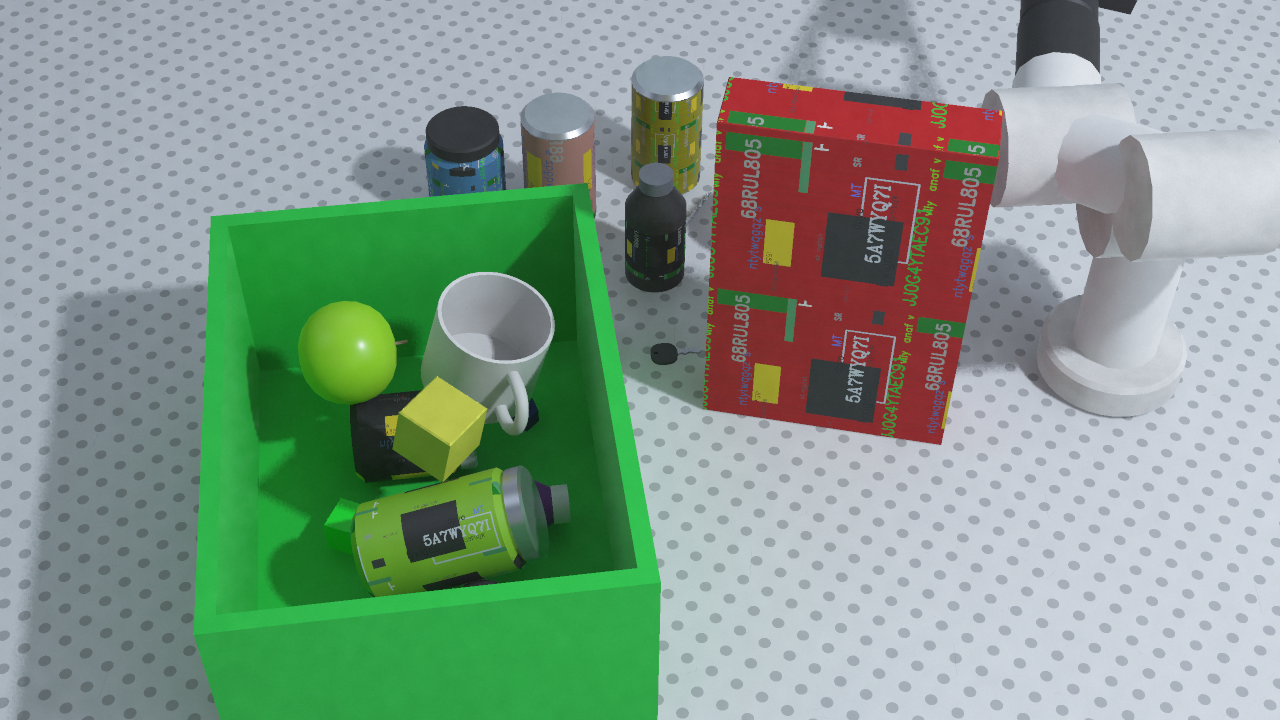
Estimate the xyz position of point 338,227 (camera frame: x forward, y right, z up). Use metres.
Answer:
(1.388, -0.240, 0.105)

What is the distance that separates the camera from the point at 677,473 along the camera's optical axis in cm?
142.1

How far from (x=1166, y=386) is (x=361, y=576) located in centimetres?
67.9

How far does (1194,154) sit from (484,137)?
0.624 m

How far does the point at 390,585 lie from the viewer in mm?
1260

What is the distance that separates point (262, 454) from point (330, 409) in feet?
0.230

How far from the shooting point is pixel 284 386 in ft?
4.855

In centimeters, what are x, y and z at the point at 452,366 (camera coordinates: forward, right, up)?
(132.9, -14.3, -0.5)

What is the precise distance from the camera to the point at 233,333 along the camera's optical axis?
134.1 centimetres

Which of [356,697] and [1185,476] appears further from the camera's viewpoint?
[1185,476]

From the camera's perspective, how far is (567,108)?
1.550 m

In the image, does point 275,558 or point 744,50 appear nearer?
point 275,558

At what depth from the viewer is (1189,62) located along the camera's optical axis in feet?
5.914

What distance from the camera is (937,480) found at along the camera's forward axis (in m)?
1.417

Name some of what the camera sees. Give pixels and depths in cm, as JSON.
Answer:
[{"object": "key", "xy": [669, 353], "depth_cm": 150.9}, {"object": "mug", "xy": [495, 333], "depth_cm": 141.9}]

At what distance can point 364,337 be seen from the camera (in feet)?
4.369

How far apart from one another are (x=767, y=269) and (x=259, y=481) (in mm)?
444

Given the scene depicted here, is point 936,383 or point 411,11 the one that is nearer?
point 936,383
